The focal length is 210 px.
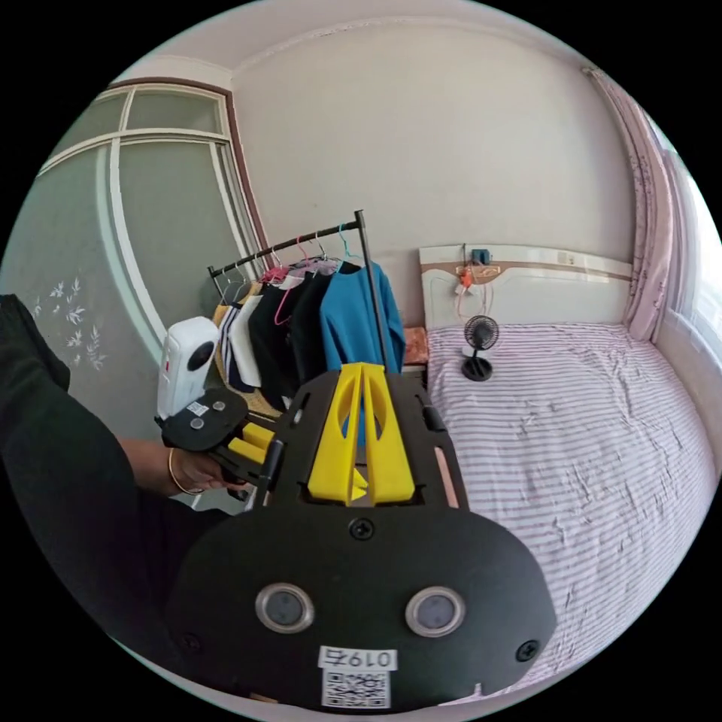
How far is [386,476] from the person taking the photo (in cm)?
6.3

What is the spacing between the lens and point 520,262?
3.658ft

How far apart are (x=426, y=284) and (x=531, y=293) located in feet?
2.631

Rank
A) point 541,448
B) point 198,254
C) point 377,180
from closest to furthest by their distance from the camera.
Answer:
point 541,448
point 198,254
point 377,180

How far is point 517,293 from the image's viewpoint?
3.990 feet

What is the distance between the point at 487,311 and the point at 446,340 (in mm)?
402

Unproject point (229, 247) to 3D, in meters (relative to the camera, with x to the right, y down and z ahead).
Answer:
(-0.920, -0.829, 1.157)

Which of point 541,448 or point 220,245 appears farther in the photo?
point 220,245

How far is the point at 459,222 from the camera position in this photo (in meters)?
1.156

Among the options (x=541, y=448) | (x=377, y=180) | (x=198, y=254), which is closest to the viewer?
(x=541, y=448)

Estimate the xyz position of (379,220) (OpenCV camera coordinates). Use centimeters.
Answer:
(12.9, -103.3, 128.8)

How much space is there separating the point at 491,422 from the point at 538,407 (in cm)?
27.7

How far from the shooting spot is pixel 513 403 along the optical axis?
86.1 cm

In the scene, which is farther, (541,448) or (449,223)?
(449,223)

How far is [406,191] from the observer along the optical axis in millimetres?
1123

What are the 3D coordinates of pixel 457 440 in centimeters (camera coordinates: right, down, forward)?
(40.8, 31.1, 80.7)

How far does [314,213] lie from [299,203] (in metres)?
0.148

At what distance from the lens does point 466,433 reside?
0.821 meters

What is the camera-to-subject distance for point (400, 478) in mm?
62

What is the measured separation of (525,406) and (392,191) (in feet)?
5.029

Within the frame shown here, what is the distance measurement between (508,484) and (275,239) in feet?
6.897

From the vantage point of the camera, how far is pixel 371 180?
1113 mm

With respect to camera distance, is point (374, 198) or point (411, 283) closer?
point (374, 198)
